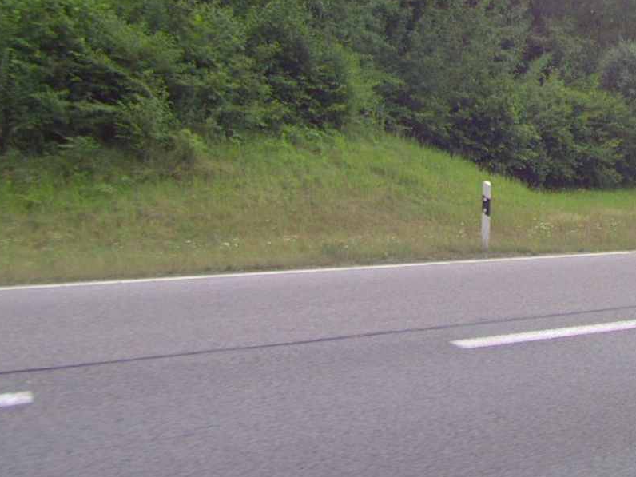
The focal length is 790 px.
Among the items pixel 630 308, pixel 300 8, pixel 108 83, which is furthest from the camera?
pixel 300 8

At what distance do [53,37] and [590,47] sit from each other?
30270mm

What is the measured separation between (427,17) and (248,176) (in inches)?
609

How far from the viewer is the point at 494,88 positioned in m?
25.7

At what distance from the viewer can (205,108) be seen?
1648cm

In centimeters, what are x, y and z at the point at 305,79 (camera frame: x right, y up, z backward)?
(-28, 357, -1853)

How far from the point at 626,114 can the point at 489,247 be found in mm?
21808

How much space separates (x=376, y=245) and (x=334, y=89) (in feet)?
27.9

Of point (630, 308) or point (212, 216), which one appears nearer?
point (630, 308)

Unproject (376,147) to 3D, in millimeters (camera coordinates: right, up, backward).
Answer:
(1372, 2019, -18330)

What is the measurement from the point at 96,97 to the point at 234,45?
3.52 meters

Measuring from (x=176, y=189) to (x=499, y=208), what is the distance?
639 centimetres

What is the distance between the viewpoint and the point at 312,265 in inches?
382

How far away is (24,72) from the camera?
14820 millimetres

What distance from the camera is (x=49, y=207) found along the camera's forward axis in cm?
1353

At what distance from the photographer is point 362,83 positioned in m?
20.4

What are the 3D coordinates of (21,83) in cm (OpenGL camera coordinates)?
(-500, 260, -1455)

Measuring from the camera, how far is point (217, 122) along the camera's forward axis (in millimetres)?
16842

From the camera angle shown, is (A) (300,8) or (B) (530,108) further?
(B) (530,108)

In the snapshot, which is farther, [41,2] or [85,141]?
[41,2]

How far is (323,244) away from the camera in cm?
1162

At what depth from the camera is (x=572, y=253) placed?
34.3ft

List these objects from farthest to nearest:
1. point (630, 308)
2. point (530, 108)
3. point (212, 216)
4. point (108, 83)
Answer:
point (530, 108) > point (108, 83) > point (212, 216) > point (630, 308)
